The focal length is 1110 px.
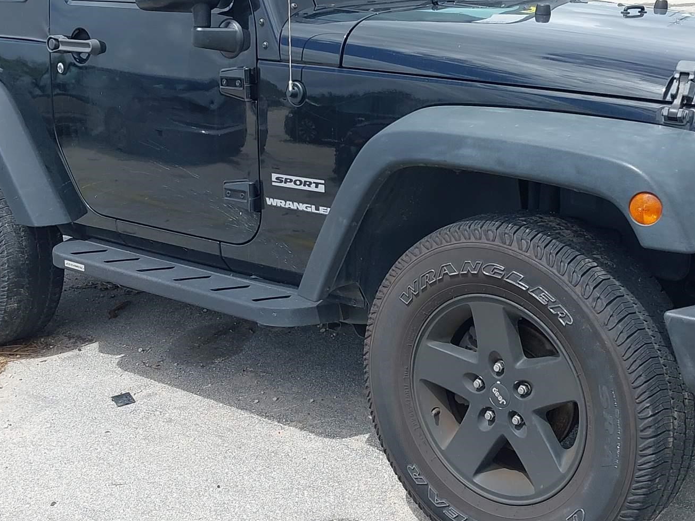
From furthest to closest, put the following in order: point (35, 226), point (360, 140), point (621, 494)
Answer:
point (35, 226) → point (360, 140) → point (621, 494)

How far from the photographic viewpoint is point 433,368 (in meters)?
2.93

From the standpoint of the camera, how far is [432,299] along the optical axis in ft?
9.45

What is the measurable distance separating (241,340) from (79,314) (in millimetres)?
936

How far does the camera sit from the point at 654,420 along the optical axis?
2.53m

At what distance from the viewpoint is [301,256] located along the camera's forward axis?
3451 mm

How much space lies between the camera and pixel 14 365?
4.55 metres

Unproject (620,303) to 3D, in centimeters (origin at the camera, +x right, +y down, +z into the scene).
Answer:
(64, 10, 255)

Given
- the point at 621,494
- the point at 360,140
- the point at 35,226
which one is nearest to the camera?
the point at 621,494

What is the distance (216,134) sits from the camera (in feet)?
11.6

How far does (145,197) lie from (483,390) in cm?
157

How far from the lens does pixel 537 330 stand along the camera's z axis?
279 cm

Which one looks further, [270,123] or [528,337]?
[270,123]

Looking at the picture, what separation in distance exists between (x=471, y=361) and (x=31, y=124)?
2.19 meters

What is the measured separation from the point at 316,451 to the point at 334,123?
1105 mm

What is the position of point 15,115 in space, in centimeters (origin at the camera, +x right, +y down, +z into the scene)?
(-126, -55, 424)

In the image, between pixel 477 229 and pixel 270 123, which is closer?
pixel 477 229

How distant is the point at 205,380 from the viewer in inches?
168

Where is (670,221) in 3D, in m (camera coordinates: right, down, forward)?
(0.71, -0.09, 2.38)

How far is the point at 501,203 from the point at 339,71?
602 mm

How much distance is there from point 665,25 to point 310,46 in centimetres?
104

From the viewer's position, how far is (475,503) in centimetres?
290

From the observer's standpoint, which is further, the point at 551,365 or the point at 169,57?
the point at 169,57
